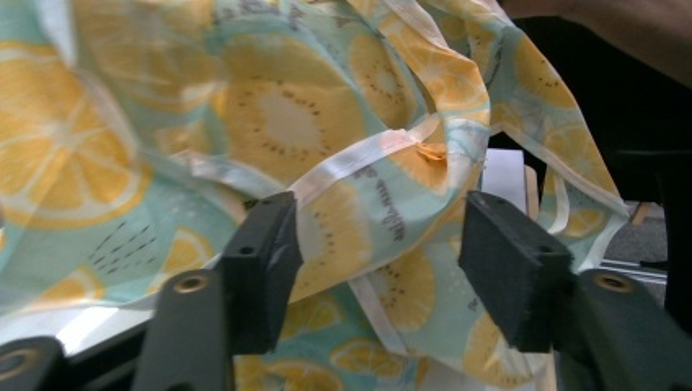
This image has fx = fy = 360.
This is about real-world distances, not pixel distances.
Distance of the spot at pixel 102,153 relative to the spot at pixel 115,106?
0.7 inches
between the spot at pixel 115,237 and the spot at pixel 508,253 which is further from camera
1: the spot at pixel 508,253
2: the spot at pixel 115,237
2
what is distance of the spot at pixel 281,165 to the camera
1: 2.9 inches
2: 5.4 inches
2
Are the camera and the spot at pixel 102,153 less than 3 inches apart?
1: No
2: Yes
1
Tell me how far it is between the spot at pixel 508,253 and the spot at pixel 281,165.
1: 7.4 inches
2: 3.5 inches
2
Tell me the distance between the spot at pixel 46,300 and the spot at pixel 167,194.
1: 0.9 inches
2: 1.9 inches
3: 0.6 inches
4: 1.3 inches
2
